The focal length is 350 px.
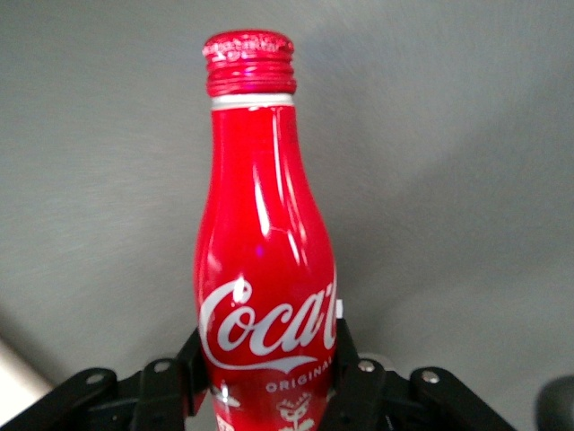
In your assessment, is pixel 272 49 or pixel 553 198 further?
pixel 553 198

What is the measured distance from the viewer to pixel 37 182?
17.4 centimetres

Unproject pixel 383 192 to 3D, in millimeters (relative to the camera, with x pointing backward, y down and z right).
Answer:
(-172, -12, 46)

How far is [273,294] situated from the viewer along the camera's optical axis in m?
0.101

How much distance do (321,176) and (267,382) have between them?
98mm

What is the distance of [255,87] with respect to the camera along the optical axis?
98mm

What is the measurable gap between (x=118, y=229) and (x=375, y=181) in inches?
5.25

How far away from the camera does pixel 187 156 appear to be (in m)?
0.169

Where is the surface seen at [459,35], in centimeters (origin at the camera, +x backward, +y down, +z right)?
(-15.5, -8.2, 7.6)

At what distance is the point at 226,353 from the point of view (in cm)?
10.7

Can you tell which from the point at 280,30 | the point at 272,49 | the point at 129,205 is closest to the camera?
the point at 272,49

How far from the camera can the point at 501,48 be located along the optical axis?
156 millimetres

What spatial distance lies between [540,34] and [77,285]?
0.852 feet

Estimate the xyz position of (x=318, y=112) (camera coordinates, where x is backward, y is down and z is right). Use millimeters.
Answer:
(-163, -49, 13)

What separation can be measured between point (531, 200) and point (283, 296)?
0.144 meters

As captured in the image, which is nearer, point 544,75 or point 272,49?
point 272,49

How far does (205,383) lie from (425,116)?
0.491 ft

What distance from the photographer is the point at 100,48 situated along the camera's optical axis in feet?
0.521

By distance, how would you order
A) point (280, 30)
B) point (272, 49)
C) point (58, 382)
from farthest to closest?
1. point (58, 382)
2. point (280, 30)
3. point (272, 49)

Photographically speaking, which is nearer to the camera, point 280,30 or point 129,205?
point 280,30

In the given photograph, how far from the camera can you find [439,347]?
191mm

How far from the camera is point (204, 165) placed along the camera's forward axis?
0.170m

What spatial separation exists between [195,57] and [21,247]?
13.6 centimetres
